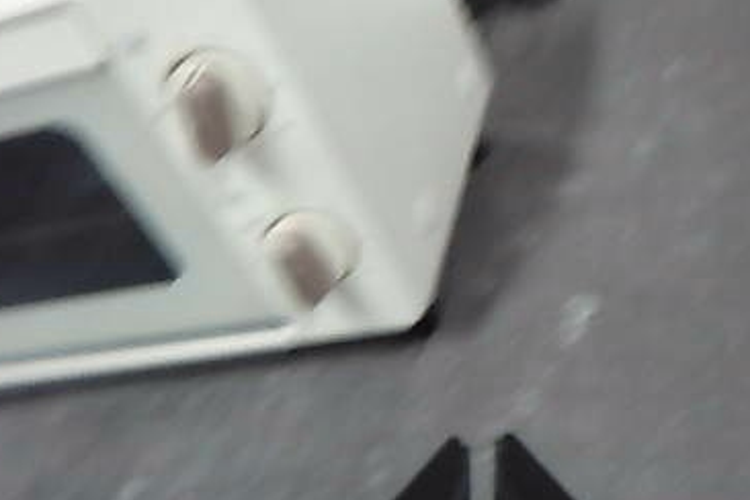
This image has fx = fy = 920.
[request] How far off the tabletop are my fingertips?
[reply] about 17.9 centimeters
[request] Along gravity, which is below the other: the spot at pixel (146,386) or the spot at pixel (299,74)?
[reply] the spot at pixel (146,386)
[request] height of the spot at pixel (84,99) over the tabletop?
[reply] about 16.2 centimeters
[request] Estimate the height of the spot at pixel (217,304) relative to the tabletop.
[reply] about 5.3 centimeters
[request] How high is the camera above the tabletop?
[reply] about 27.2 centimeters
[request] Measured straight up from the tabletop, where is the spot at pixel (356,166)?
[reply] about 10.6 centimeters
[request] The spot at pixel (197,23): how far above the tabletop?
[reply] about 18.0 centimeters
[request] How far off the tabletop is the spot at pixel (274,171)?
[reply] about 11.7 centimeters
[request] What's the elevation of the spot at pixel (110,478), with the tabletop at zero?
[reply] about 0.0 centimeters
